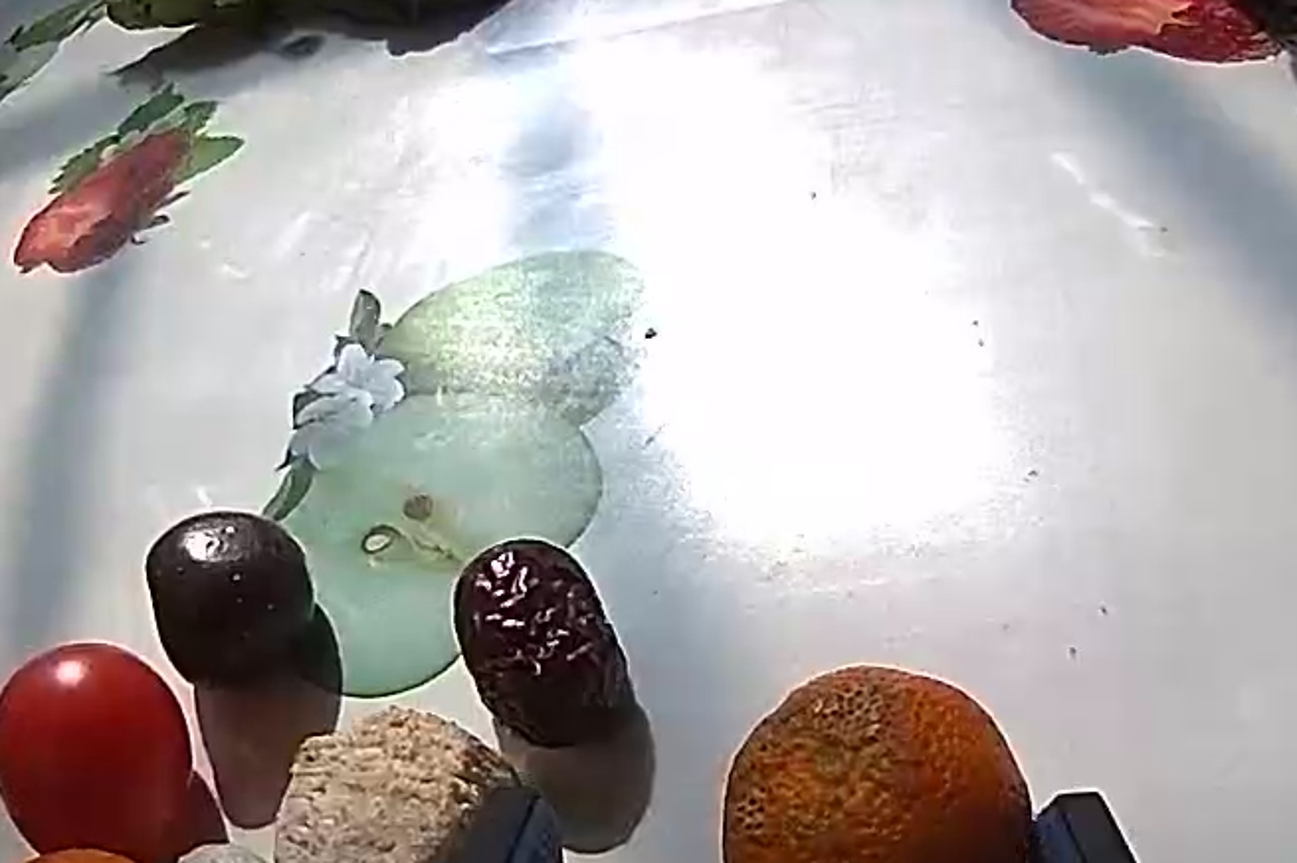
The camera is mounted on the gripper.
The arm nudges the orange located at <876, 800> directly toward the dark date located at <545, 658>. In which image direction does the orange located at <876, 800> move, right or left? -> Left
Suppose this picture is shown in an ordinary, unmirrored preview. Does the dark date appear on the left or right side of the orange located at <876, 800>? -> Left
